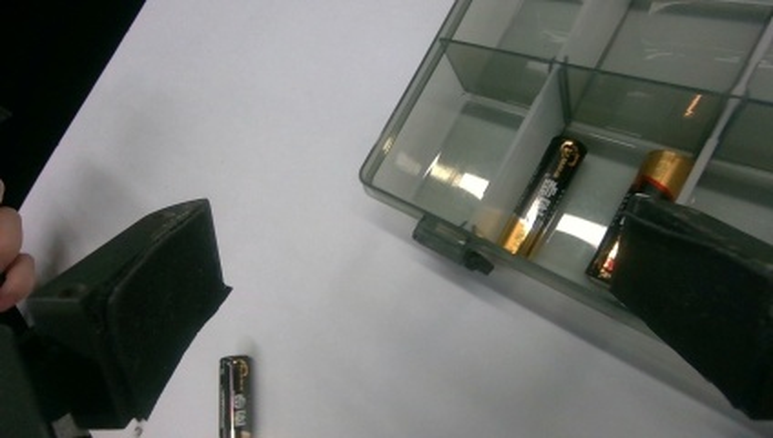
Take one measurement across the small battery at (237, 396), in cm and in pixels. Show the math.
Physical span: about 1.4 cm
Edges: (219, 396), (250, 396)
Apparent span = 250 - 219 = 31 px
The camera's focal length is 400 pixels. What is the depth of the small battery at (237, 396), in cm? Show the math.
Depth = focal length * physical span / apparent span = 400 * 1.4 / 31 = 18.1 cm
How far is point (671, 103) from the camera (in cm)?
11.8
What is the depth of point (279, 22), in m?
0.272
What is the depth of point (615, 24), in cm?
15.9
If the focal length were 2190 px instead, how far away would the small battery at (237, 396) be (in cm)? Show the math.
Depth = focal length * physical span / apparent span = 2190 * 1.4 / 31 = 98.9 cm
